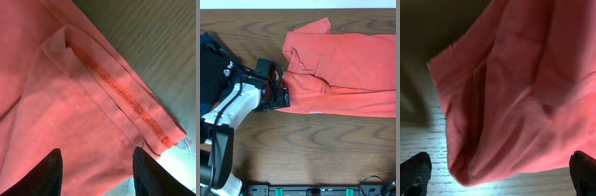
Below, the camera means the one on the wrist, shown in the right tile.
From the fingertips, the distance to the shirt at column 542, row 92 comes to 0.05 m.
